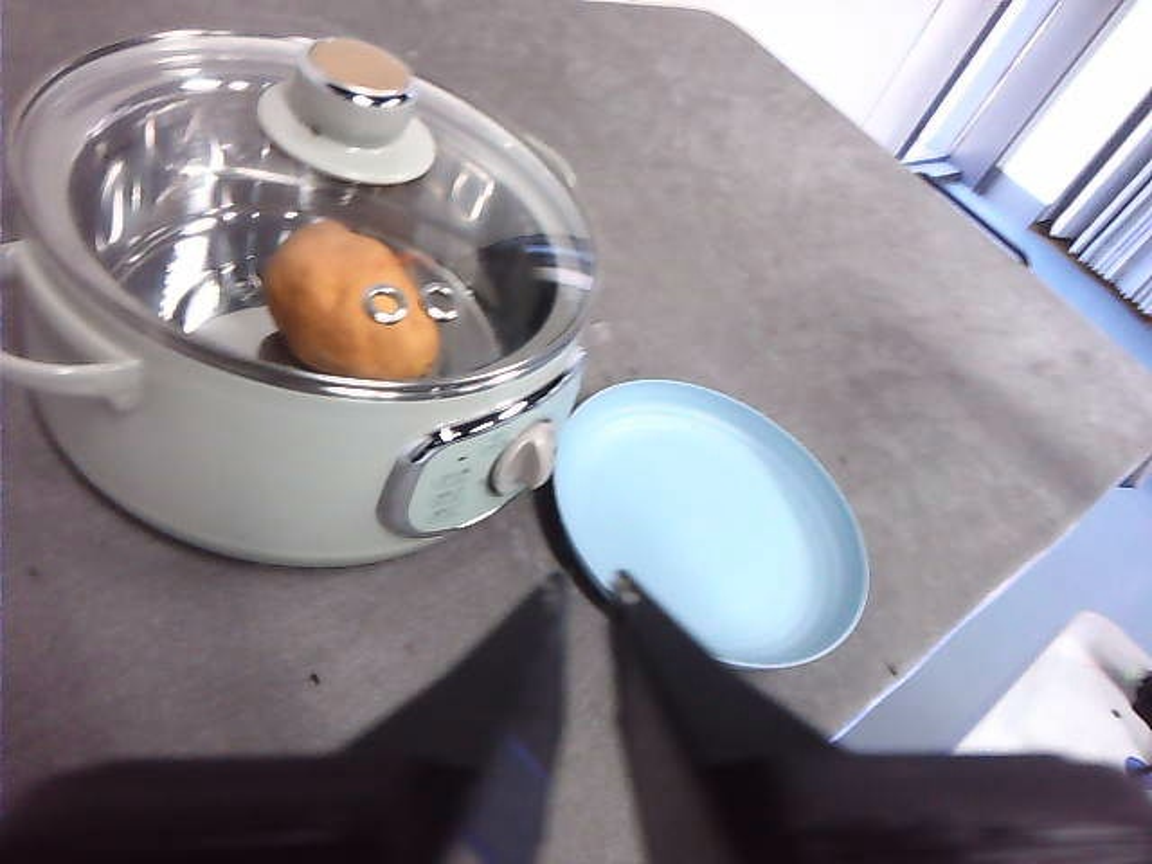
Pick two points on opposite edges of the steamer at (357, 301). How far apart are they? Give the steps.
Actual size ≈ 21.6 cm
Endpoints: (30, 290), (585, 310)
Size in the image = √((585 - 30)² + (310 - 290)²) = 555 px
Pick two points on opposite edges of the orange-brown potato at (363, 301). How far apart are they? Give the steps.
Actual size ≈ 6.7 cm
Endpoints: (285, 338), (415, 277)
Size in the image = √((415 - 285)² + (338 - 277)²) = 144 px
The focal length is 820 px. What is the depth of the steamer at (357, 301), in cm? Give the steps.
Depth = focal length · actual size / size in the image = 820 · 21.6 / 555 = 31.9 cm
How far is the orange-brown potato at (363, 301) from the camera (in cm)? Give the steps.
Depth = focal length · actual size / size in the image = 820 · 6.7 / 144 = 38.2 cm
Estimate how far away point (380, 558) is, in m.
0.380
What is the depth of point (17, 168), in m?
0.302
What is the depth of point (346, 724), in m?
0.352
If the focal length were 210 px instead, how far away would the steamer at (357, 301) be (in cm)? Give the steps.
Depth = focal length · actual size / size in the image = 210 · 21.6 / 555 = 8.2 cm
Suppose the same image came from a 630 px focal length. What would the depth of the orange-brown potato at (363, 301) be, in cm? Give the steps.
Depth = focal length · actual size / size in the image = 630 · 6.7 / 144 = 29.3 cm
